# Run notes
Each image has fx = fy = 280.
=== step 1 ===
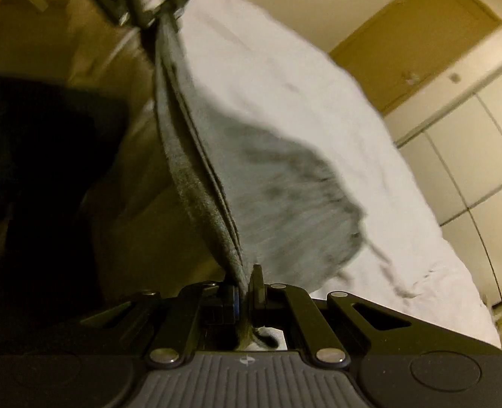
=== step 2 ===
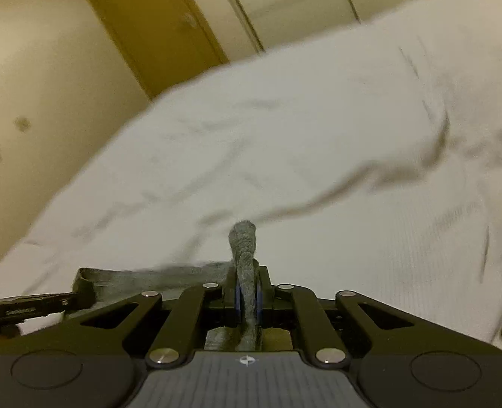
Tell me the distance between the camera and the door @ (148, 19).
187.2 centimeters
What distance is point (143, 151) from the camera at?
70.4 centimeters
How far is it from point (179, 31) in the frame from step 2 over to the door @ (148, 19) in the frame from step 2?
33.1 centimeters
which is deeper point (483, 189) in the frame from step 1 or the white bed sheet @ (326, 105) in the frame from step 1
point (483, 189) in the frame from step 1
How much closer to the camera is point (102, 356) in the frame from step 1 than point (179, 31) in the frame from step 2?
187.7 centimeters
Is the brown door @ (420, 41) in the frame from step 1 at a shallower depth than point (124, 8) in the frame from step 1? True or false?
false
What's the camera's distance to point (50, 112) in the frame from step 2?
148.4 centimeters
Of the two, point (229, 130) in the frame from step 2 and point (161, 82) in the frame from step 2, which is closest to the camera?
point (229, 130) in the frame from step 2
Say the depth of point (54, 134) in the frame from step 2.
151.3 centimeters
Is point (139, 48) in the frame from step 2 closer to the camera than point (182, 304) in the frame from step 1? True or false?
false
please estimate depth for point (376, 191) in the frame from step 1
69.6 centimeters
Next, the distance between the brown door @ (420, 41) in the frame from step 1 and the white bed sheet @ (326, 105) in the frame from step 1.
206.5 centimeters
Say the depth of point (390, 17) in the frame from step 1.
196.9 centimeters
